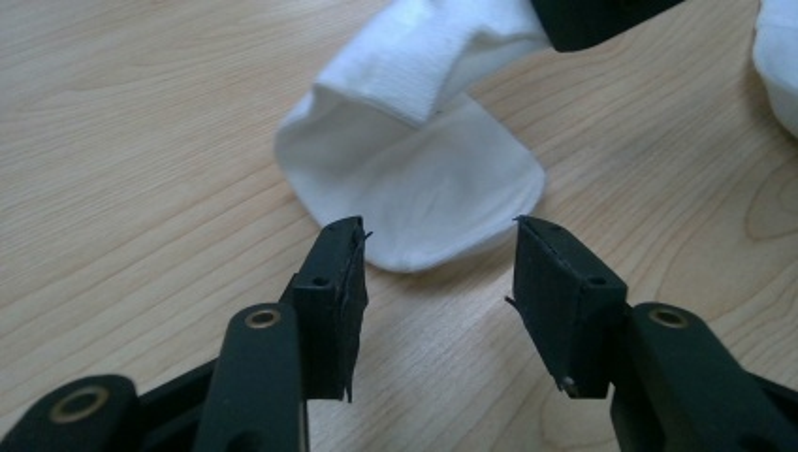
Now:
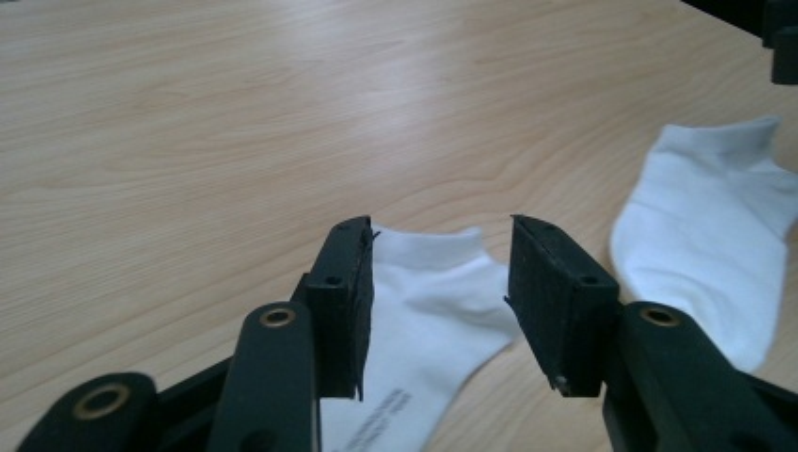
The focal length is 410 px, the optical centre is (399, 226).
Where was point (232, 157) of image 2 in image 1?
[270, 36]
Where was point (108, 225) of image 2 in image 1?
[149, 118]
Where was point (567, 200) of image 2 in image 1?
[670, 34]
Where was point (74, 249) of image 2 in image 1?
[119, 145]
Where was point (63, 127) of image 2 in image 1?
[80, 30]
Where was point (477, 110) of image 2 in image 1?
out of view
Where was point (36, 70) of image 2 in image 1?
out of view
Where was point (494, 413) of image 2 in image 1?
[631, 259]
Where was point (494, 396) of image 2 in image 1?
[627, 241]
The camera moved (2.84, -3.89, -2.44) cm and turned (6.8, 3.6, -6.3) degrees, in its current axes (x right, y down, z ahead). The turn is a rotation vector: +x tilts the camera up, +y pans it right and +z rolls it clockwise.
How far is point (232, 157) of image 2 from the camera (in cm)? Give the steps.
Same point in image 1: (270, 36)
Lens distortion: small
Corrected for the turn = (270, 36) rotated by (-6.8, -3.6, 6.3) degrees = (267, 75)
Parallax in y = 75 − 157 = -82 px
Pixels from centre = 75 − 226 = -151 px
Depth = (focal length × move down − pixels from centre × move ahead) / parallax = (410 × (-3.89) − (-151) × (-2.44)) / (-82) = (-1594.9 − 368.44) / (-82) = -1963.34 / (-82) = 23.9 cm
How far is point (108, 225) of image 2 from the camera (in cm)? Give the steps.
Same point in image 1: (149, 118)
Lens distortion: small
Corrected for the turn = (149, 118) rotated by (-6.8, -3.6, 6.3) degrees = (131, 137)
Parallax in y = 137 − 225 = -88 px
Pixels from centre = 137 − 226 = -89 px
Depth = (focal length × move down − pixels from centre × move ahead) / parallax = (410 × (-3.89) − (-89) × (-2.44)) / (-88) = (-1594.9 − 217.16) / (-88) = -1812.06 / (-88) = 20.6 cm
